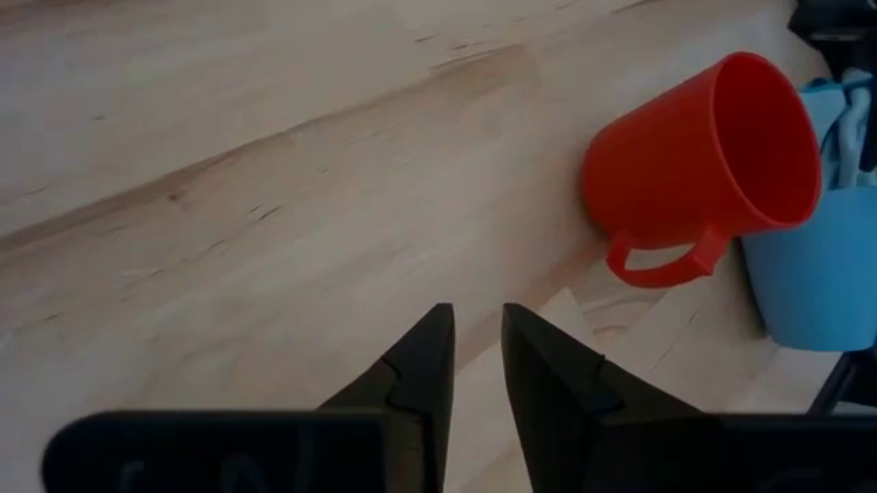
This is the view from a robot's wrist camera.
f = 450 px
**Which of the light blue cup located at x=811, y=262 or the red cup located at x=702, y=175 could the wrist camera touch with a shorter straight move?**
The red cup.

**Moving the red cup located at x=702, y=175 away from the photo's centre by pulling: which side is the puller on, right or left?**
Right.

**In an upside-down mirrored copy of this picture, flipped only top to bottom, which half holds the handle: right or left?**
Right.

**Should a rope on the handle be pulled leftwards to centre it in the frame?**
Yes.

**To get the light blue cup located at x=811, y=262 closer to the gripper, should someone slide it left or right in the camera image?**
Left.

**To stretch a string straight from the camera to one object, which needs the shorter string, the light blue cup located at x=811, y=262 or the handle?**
The handle.

